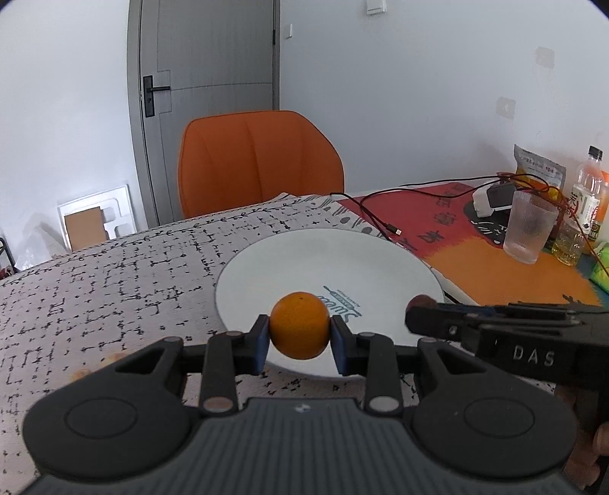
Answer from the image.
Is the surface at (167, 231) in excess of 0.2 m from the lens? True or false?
True.

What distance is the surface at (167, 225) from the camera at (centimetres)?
43 cm.

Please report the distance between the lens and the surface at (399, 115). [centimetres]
87 cm.

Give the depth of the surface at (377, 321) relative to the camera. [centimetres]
25 cm.

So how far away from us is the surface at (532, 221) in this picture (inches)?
13 in.

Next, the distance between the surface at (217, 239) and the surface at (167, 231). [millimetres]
102 mm.

